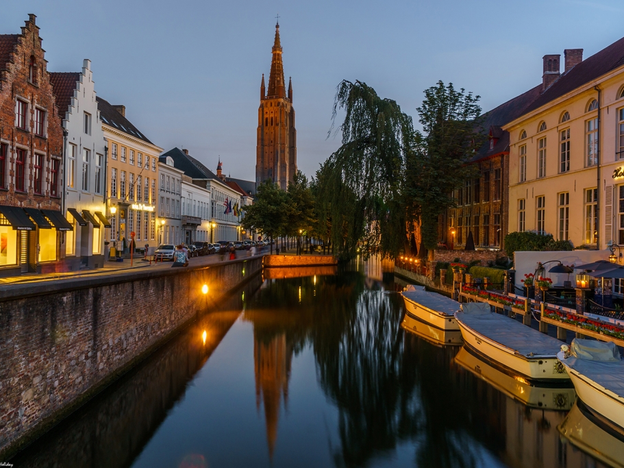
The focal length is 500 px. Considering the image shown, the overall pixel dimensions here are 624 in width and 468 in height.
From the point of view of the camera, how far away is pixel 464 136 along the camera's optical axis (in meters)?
31.6

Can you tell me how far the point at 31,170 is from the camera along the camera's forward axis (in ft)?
70.8

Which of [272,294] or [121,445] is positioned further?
[272,294]

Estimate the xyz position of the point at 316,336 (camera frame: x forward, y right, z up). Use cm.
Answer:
(2014, 17, -411)

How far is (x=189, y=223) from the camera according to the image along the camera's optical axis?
57678 millimetres

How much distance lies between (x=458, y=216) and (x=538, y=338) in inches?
1165

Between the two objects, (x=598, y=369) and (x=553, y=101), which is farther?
(x=553, y=101)

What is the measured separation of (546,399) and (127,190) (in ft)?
122

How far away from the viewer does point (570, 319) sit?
575 inches

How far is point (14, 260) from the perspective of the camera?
2086 cm

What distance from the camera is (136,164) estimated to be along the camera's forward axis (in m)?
43.0

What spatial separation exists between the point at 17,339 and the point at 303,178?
4817cm

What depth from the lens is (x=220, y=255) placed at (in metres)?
42.8

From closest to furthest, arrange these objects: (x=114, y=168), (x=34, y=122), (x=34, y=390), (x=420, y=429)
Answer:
(x=34, y=390), (x=420, y=429), (x=34, y=122), (x=114, y=168)

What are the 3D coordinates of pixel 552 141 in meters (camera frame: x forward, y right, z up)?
(26.48, 12.86, 4.94)

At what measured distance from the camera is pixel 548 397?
1200 cm

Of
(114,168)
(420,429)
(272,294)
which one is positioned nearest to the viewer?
(420,429)

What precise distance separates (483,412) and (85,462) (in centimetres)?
833

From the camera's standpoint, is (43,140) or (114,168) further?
(114,168)

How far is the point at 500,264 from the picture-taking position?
95.5 ft

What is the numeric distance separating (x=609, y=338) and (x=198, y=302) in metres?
16.6

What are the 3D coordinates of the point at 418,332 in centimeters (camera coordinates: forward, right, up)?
(2050, 437, -406)

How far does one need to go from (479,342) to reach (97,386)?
10808 mm
